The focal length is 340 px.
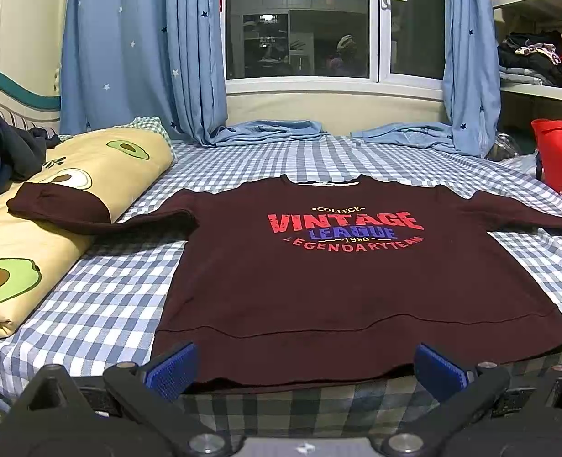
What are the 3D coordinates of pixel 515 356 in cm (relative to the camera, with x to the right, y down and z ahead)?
(23.7, 12.5, 26.5)

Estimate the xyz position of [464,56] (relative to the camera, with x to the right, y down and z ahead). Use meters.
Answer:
(0.822, -0.824, 1.255)

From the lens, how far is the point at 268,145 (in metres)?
1.43

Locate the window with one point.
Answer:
(303, 15)

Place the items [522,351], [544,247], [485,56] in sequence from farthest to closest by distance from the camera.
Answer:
1. [485,56]
2. [544,247]
3. [522,351]

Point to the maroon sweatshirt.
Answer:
(349,280)

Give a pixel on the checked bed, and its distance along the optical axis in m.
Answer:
[98,303], 0.400 m

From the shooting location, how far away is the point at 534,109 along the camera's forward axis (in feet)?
4.31

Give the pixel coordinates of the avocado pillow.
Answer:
(7,266)

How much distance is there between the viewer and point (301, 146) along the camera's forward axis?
1376mm

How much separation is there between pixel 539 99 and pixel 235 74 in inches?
62.20

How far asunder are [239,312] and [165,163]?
0.81 m

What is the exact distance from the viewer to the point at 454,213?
62.5cm

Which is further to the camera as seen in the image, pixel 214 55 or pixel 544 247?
pixel 214 55

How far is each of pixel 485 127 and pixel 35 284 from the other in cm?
162.3

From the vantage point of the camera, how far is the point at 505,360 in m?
0.26

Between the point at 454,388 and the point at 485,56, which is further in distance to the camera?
the point at 485,56

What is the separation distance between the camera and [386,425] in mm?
284

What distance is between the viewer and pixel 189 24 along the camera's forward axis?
1.28 m

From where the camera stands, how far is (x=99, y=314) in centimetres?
37.4

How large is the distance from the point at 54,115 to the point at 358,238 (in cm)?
170.2
